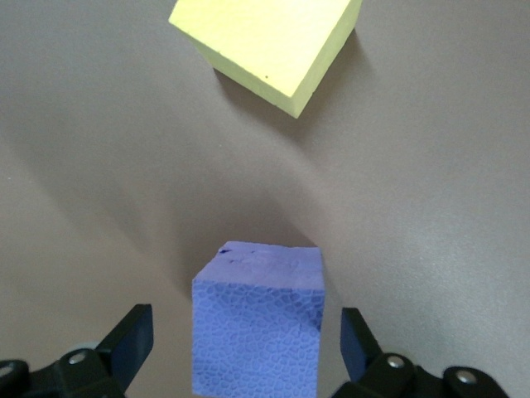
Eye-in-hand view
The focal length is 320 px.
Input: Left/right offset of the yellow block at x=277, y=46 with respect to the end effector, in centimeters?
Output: Something like 1.4 centimeters right.
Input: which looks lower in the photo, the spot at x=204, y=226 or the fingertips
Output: The fingertips are lower in the photo.
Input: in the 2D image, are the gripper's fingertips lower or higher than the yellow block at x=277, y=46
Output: The gripper's fingertips are lower in the 2D image.
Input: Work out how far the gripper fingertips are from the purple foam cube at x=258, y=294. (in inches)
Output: The fingertips are 1.3 inches from the purple foam cube at x=258, y=294.
